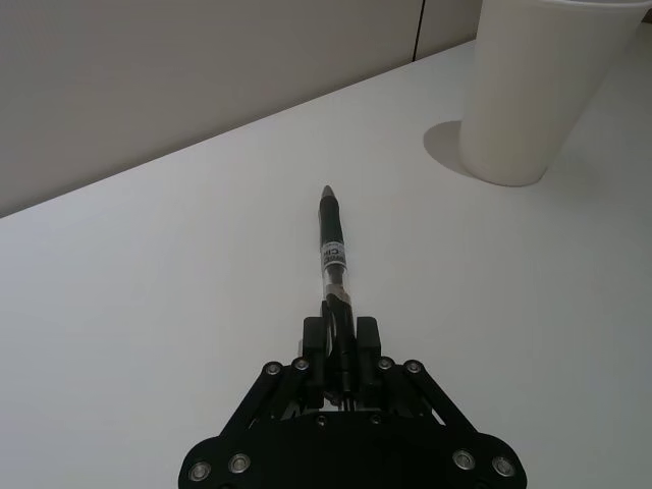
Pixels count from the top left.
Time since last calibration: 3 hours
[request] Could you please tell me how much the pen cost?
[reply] I can't tell from the photo.
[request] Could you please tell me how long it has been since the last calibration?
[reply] 3 hours.
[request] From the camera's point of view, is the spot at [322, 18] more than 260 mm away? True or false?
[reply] true
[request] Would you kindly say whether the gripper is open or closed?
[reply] Closed, gripping something.
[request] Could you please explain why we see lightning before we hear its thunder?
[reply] Light travels much faster than sound, so the flash reaches us first.
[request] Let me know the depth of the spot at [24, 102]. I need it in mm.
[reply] 215
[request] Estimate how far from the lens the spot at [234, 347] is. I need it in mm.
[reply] 161
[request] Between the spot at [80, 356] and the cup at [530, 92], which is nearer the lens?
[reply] spot at [80, 356]
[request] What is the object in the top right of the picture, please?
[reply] A white cup.
